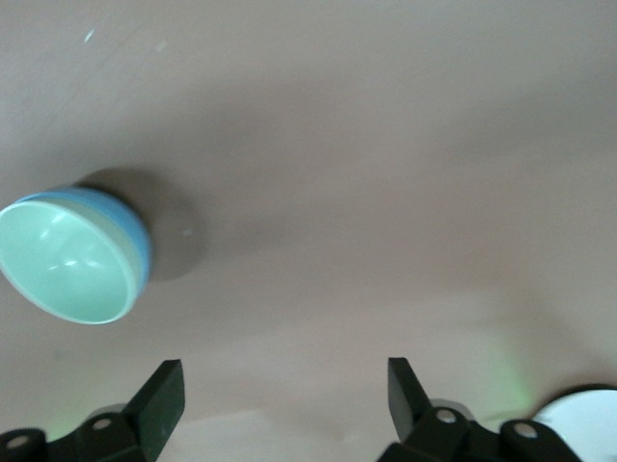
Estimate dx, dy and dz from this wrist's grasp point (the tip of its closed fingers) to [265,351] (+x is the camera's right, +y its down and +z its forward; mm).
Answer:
(-47, 93, 314)

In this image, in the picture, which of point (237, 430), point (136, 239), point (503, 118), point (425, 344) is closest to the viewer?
point (503, 118)

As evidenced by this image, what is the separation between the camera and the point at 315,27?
0.295 meters

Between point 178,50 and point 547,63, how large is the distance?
302mm

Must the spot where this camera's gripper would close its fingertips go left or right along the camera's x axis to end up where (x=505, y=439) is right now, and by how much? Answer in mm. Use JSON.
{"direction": "right", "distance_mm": 61}

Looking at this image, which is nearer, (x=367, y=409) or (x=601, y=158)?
(x=601, y=158)

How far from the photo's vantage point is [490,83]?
310mm

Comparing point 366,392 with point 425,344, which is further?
point 366,392

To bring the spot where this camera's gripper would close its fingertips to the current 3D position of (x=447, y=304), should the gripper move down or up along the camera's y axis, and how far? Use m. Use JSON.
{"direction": "down", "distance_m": 0.024}

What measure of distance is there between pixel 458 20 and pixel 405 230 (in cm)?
19.0

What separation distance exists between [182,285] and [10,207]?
179 millimetres

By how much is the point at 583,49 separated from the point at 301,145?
0.241 meters

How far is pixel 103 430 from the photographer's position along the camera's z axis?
0.102 meters

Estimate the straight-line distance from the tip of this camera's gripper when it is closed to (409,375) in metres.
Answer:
0.056

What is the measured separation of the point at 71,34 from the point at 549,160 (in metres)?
0.430

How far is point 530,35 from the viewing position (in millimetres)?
291

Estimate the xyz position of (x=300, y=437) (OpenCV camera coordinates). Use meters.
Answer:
(-0.016, 0.308, 0.557)

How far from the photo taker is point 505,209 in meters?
0.367

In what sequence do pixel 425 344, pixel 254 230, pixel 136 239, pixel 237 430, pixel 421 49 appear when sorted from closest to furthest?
1. pixel 421 49
2. pixel 136 239
3. pixel 254 230
4. pixel 425 344
5. pixel 237 430

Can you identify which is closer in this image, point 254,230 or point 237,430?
point 254,230

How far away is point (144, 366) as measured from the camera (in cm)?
49.3

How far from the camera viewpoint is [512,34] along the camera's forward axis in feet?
0.957

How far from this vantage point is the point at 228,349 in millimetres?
480

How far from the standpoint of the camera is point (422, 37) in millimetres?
295

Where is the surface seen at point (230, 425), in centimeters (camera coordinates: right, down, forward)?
(-11.8, 28.6, 54.8)

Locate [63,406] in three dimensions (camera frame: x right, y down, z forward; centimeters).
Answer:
(-36.3, 25.6, 54.1)

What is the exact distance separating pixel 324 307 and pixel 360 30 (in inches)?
11.33
